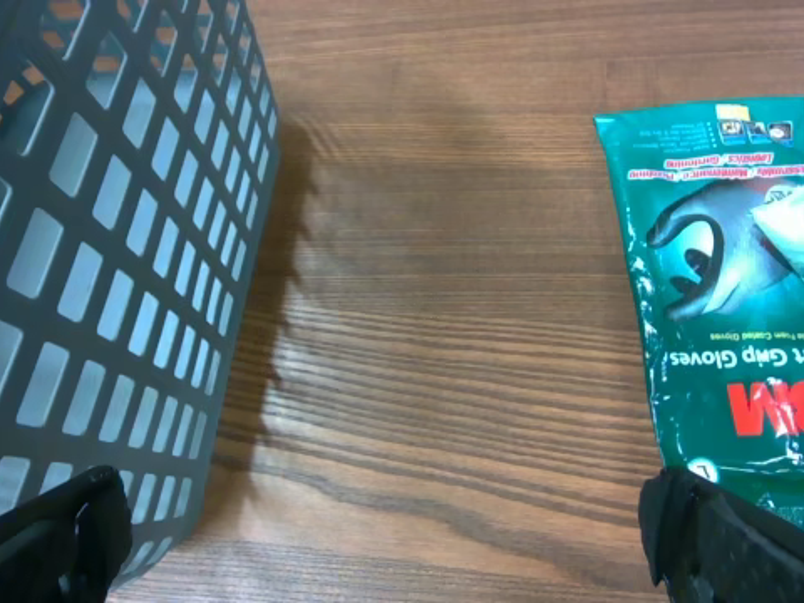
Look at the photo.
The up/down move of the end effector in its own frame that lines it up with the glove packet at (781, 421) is 0.120m down.
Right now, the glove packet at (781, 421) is 0.301m from the gripper tips.
